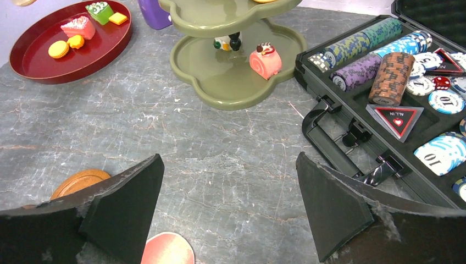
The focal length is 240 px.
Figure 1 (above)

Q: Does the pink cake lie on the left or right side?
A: left
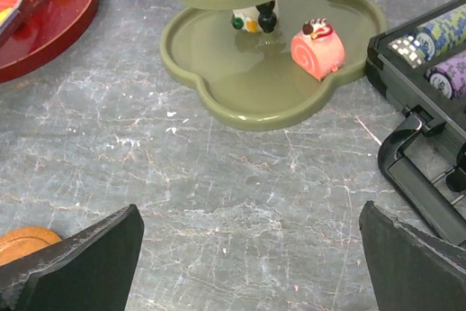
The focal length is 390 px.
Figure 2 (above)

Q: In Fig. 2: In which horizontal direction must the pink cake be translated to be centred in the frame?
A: left
